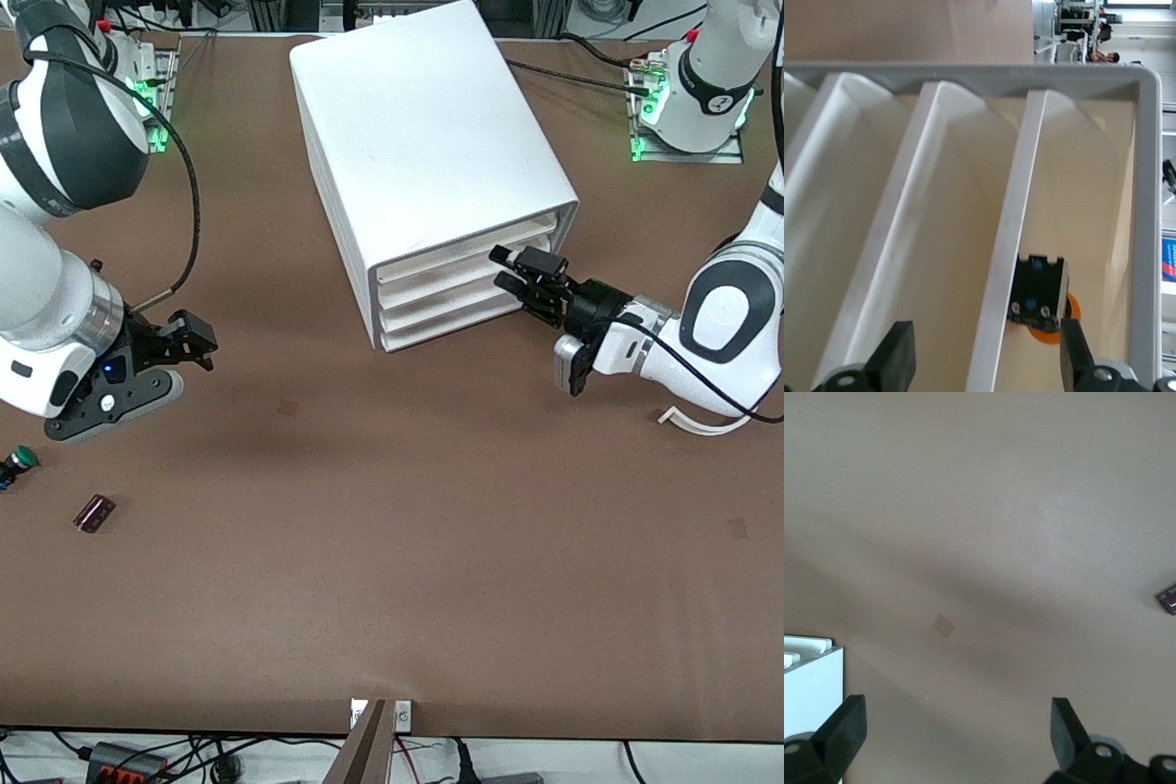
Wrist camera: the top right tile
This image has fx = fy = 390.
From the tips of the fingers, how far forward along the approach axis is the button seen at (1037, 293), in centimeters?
Approx. 4.5 centimeters

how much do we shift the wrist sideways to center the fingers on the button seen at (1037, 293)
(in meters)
Right: 0.023 meters

